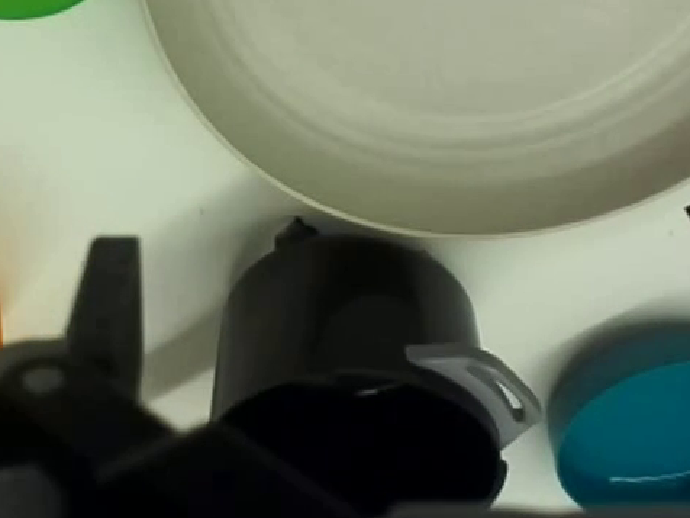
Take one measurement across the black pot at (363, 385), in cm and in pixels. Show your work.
Real size ≈ 12.1 cm
Opposite edges: (238, 281), (499, 453)
Apparent size = √((499 − 238)² + (453 − 281)²) = 313 px
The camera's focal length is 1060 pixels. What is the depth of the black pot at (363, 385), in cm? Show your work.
Distance from the camera = focal length × real size / apparent size = 1060 × 12.1 / 313 = 41.0 cm
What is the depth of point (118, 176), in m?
0.44
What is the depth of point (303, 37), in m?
0.40
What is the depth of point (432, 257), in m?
0.45
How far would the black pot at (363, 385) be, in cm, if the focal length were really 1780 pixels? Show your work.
Distance from the camera = focal length × real size / apparent size = 1780 × 12.1 / 313 = 68.8 cm
